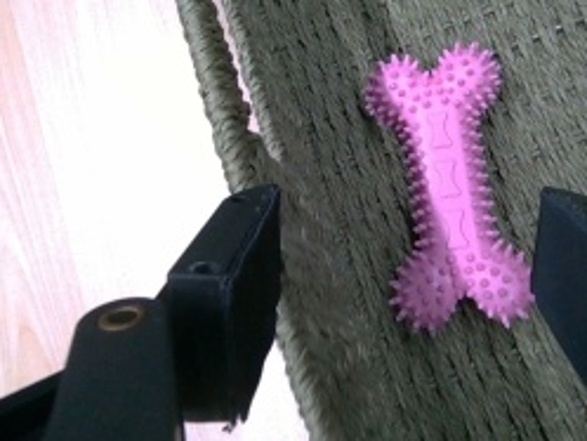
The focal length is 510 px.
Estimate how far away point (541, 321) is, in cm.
21.4
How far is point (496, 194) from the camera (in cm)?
22.7
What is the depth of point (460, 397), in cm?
21.6
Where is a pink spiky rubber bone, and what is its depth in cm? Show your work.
Pixel: (430, 104)
Opposite edges: (428, 71), (462, 295)
Size in pixels = sqrt((462 - 428)**2 + (295 - 71)**2) = 227 px
Physical size ~ 9.1 cm
Depth = focal length * physical size / size in pixels = 510 * 9.1 / 227 = 20.4 cm
